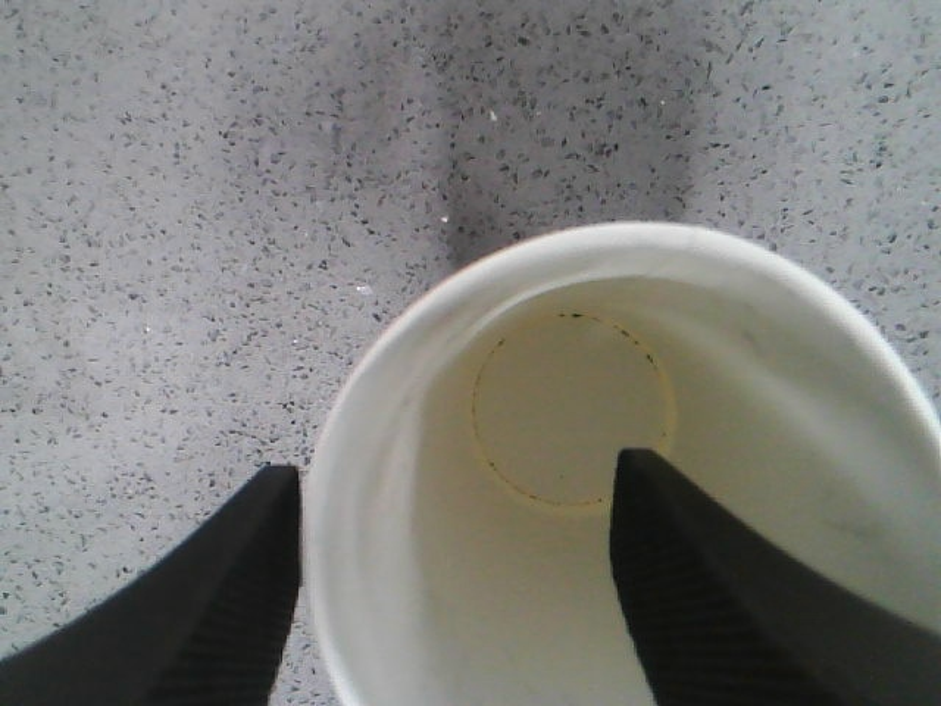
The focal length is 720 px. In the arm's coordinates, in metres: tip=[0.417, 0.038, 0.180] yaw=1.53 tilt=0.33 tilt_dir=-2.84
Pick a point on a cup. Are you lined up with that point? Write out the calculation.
Cup: pixel (459, 486)
Going straight down, the gripper lands at: (485, 394)
Gap right in the picture ≈ -0.006 m
Gap up in the picture ≈ -0.021 m
Picture right, in the arm's axes = (cos(yaw), sin(yaw)) = (cos(1.53), sin(1.53)) = (0.041, 0.999)
Picture up, in the arm's axes = (-sin(yaw), cos(yaw)) = (-0.999, 0.041)
Move = gap right × picture right + gap up × picture up = -0.006 × (0.041, 0.999) + (-0.021) × (-0.999, 0.041) = (0.021, -0.007) m
Target = tip + move = (0.417, 0.038) + (0.021, -0.007) = (0.438, 0.031) m
Distance to move = √(0.021² + (-0.007)²) = 0.022 m
Lined up (within 0.02 m)? 0.022 ≥ 0.02, so no
